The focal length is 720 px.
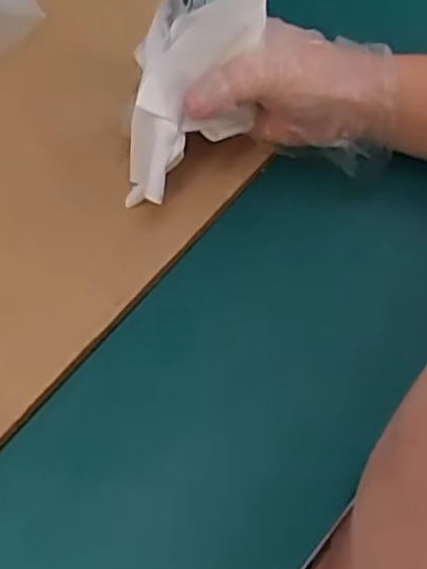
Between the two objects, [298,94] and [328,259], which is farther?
[328,259]

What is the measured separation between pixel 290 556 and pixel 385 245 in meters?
0.20

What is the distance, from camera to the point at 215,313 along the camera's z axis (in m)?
0.46

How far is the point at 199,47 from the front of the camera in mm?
383

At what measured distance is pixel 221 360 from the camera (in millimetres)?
450

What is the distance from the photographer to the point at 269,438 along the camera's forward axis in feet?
1.42

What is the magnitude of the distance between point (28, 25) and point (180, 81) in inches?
5.56

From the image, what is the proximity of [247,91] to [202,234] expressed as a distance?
0.10m

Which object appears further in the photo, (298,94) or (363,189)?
(363,189)

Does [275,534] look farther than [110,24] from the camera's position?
No

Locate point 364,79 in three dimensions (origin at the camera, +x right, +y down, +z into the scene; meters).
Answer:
(0.086, -0.117, 0.405)

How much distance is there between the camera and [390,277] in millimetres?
464

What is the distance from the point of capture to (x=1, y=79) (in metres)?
0.48

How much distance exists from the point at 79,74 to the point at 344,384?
273mm

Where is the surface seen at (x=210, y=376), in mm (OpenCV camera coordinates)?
(-2, 56, 446)

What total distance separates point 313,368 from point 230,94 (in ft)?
0.57

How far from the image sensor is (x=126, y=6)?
19.95 inches

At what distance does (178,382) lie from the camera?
17.40 inches

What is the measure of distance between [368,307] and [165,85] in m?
0.19

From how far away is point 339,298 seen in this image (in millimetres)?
463

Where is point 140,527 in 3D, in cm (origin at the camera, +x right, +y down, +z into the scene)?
(-4.0, 13.5, 41.1)
